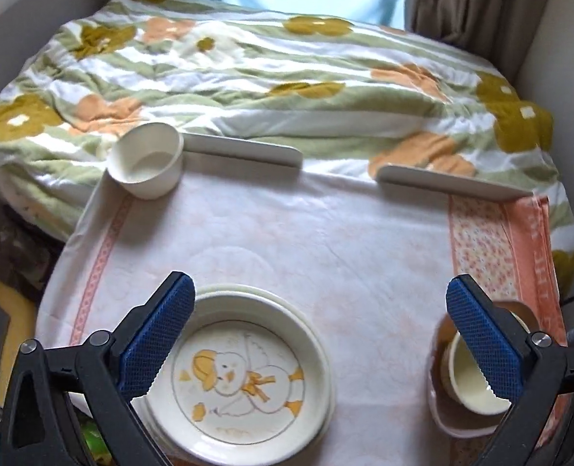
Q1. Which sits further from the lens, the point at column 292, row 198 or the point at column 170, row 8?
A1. the point at column 170, row 8

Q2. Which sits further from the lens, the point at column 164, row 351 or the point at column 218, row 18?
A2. the point at column 218, row 18

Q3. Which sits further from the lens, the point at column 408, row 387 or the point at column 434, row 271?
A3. the point at column 434, row 271

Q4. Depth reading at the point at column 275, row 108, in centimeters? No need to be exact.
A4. 65 centimetres

